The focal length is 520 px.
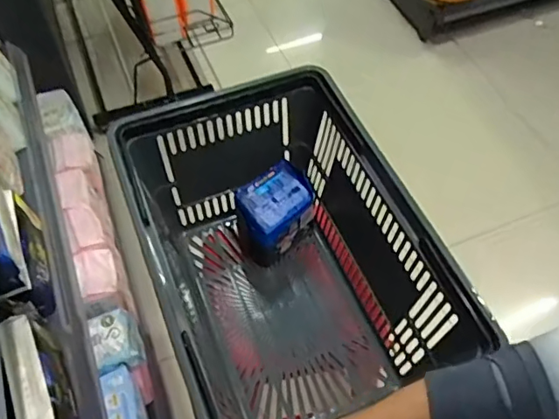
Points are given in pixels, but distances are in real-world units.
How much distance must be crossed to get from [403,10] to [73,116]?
122.4 cm

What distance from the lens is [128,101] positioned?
1577 mm

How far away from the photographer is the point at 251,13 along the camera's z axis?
70.59 inches

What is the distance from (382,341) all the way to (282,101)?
378 mm

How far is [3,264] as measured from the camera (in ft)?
1.93

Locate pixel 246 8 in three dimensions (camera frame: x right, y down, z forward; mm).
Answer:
(-114, -689, 1770)

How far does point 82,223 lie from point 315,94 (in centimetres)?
50.9

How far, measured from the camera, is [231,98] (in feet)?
2.35

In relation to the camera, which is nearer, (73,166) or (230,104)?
(230,104)

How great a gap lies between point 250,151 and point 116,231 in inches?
17.77

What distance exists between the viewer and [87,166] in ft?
3.45

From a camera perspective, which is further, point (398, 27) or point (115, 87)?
point (398, 27)

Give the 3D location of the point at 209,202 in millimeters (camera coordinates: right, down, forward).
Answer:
(-116, -12, 858)

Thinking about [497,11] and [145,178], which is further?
[497,11]

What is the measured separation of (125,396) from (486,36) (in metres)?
1.54

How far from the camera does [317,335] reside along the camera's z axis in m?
0.79

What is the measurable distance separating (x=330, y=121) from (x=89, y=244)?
1.657 ft

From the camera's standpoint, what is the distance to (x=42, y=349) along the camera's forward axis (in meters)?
0.62

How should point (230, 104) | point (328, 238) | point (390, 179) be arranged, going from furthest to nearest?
point (328, 238) > point (230, 104) > point (390, 179)

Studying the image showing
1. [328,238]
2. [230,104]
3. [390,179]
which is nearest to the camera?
[390,179]

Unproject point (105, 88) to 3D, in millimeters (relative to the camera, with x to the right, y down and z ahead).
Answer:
(-553, -384, 1644)

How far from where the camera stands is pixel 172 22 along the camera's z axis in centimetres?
130.6

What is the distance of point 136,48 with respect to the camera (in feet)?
5.55
